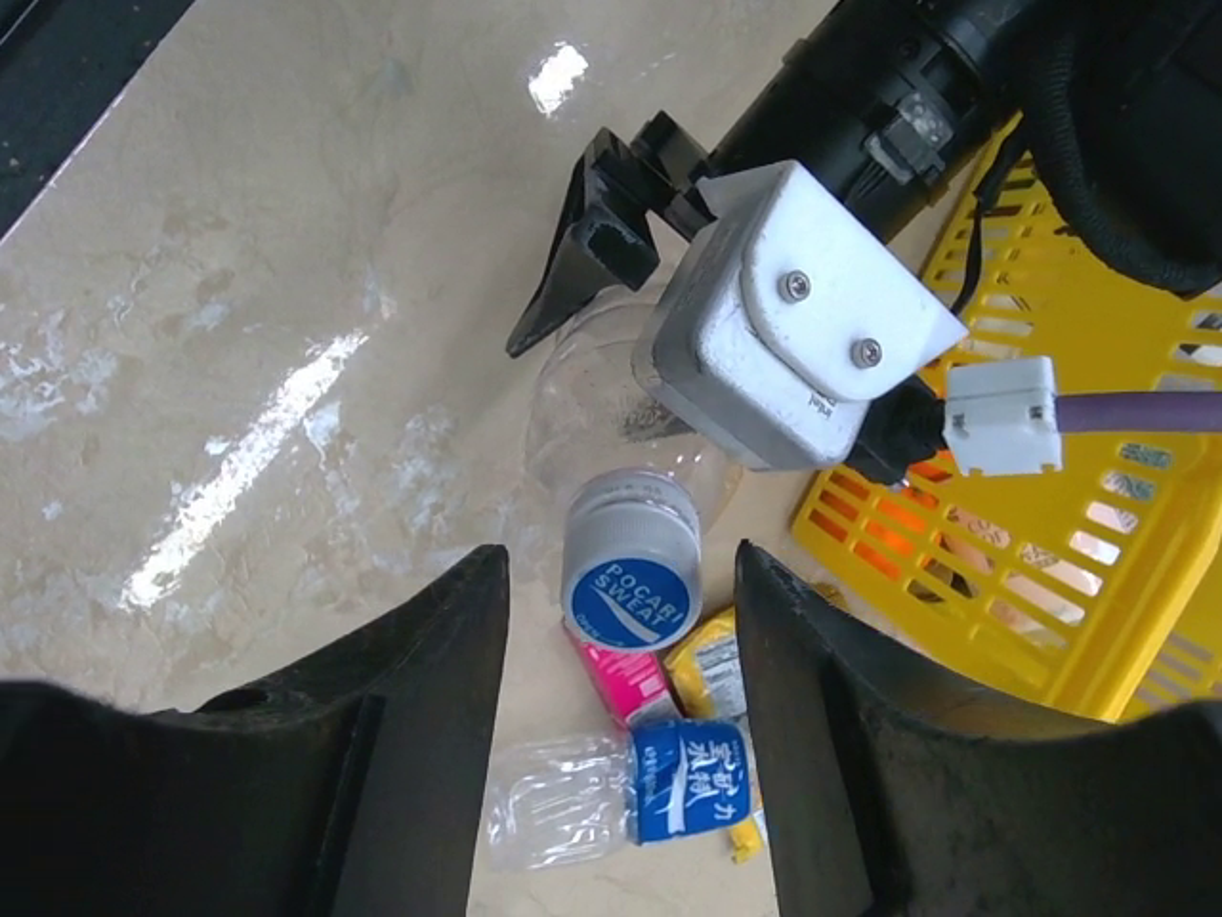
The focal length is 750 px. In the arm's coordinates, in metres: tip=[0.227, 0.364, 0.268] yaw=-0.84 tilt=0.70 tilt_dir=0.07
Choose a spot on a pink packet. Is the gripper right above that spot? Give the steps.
Pink packet: pixel (631, 679)
Going straight down, the gripper lands at: (611, 553)
Error right in the image ≈ 0.121 m
Error up in the image ≈ -0.205 m
Image right, in the arm's axes = (cos(yaw), sin(yaw)) = (cos(-0.84), sin(-0.84)) = (0.667, -0.745)
Image up, in the arm's axes = (-sin(yaw), cos(yaw)) = (0.745, 0.667)
Move = error right * image right + error up * image up = 0.121 * (0.667, -0.745) + (-0.205) * (0.745, 0.667) = (-0.072, -0.227) m
New position = tip + move = (0.227, 0.364) + (-0.072, -0.227) = (0.155, 0.137) m
Distance to move = sqrt((-0.072)^2 + (-0.227)^2) = 0.238 m
Lined up (within 0.02 m)? 0.238 >= 0.02, so no
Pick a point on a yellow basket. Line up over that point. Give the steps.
Yellow basket: pixel (1066, 587)
Going straight down, the gripper lands at: (611, 553)
Error right in the image ≈ 0.249 m
Error up in the image ≈ -0.093 m
Image right, in the arm's axes = (cos(yaw), sin(yaw)) = (cos(-0.84), sin(-0.84)) = (0.667, -0.745)
Image up, in the arm's axes = (-sin(yaw), cos(yaw)) = (0.745, 0.667)
Move = error right * image right + error up * image up = 0.249 * (0.667, -0.745) + (-0.093) * (0.745, 0.667) = (0.097, -0.248) m
New position = tip + move = (0.227, 0.364) + (0.097, -0.248) = (0.324, 0.116) m
Distance to move = sqrt(0.097^2 + (-0.248)^2) = 0.266 m
Lined up already (within 0.02 m)? 0.266 >= 0.02, so no
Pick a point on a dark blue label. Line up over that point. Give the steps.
Dark blue label: pixel (694, 782)
Going straight down, the gripper lands at: (611, 553)
Error right in the image ≈ 0.139 m
Error up in the image ≈ -0.254 m
Image right, in the arm's axes = (cos(yaw), sin(yaw)) = (cos(-0.84), sin(-0.84)) = (0.667, -0.745)
Image up, in the arm's axes = (-sin(yaw), cos(yaw)) = (0.745, 0.667)
Move = error right * image right + error up * image up = 0.139 * (0.667, -0.745) + (-0.254) * (0.745, 0.667) = (-0.097, -0.273) m
New position = tip + move = (0.227, 0.364) + (-0.097, -0.273) = (0.130, 0.091) m
Distance to move = sqrt((-0.097)^2 + (-0.273)^2) = 0.290 m
Lined up already (within 0.02 m)? 0.290 >= 0.02, so no
